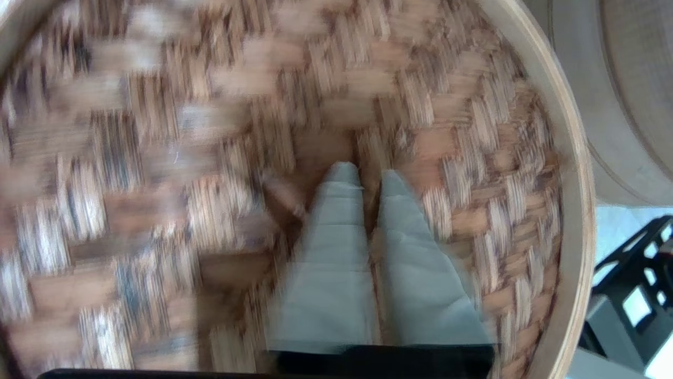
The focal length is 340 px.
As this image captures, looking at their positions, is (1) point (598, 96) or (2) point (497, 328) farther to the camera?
(1) point (598, 96)

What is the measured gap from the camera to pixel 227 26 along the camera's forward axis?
124 millimetres

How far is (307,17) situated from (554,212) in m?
0.159

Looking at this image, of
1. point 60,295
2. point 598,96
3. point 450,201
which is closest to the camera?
point 60,295

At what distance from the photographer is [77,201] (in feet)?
0.352

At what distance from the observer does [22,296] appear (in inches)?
4.10

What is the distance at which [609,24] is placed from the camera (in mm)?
211

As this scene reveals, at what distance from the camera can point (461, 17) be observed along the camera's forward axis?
0.163m

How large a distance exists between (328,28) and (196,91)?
0.188ft

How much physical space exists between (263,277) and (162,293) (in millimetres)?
33

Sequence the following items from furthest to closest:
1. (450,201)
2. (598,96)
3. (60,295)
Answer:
(598,96) > (450,201) > (60,295)

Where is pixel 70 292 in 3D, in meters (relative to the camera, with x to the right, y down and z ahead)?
(-0.084, 0.031, 0.107)

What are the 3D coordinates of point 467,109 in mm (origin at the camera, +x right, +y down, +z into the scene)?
(61, -39, 159)

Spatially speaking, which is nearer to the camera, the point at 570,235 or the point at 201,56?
the point at 201,56

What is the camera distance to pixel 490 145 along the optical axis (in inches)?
6.43

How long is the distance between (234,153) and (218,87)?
2.4cm

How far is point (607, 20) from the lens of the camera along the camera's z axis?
0.211 meters

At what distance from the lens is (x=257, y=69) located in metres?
0.126

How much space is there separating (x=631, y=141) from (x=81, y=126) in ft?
1.019

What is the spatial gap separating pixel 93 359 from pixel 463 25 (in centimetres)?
20.0

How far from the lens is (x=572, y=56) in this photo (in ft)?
0.770

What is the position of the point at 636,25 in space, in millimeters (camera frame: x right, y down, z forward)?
(176, -100, 200)
